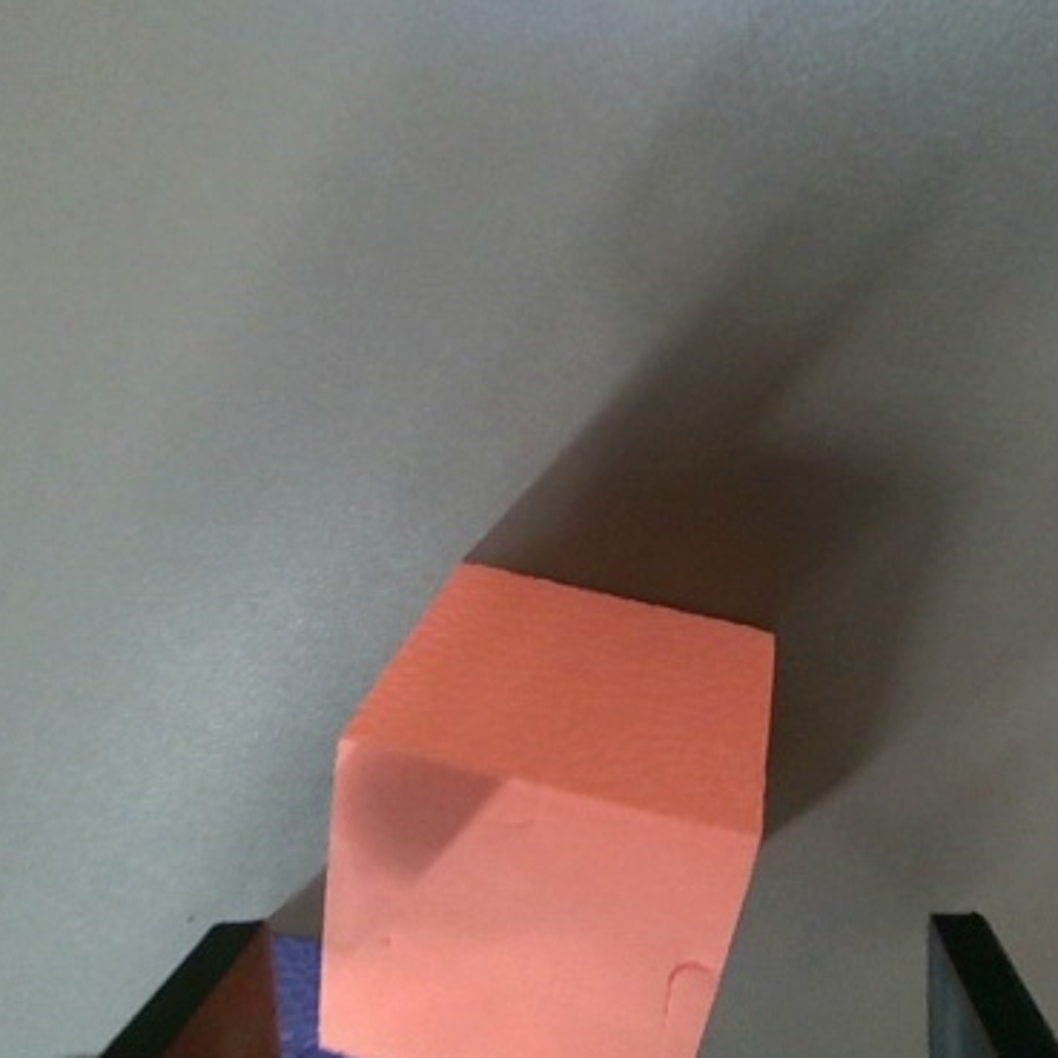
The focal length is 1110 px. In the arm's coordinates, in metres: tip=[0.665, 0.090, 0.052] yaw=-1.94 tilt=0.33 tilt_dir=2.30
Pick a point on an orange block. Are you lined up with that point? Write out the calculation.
Orange block: at (551, 764)
Going straight down, the gripper lands at: (604, 930)
Offset right in the picture ≈ -0.007 m
Offset up in the picture ≈ 0.027 m
Picture right, in the arm's axes = (cos(yaw), sin(yaw)) = (cos(-1.94), sin(-1.94)) = (-0.361, -0.933)
Picture up, in the arm's axes = (-sin(yaw), cos(yaw)) = (0.933, -0.361)
Move = offset right × picture right + offset up × picture up = -0.007 × (-0.361, -0.933) + 0.027 × (0.933, -0.361) = (0.028, -0.003) m
Goal = tip + move = (0.665, 0.090) + (0.028, -0.003) = (0.693, 0.087) m
Distance to move = √(0.028² + (-0.003)²) = 0.028 m
Lined up (within 0.02 m)? 0.028 ≥ 0.02, so no
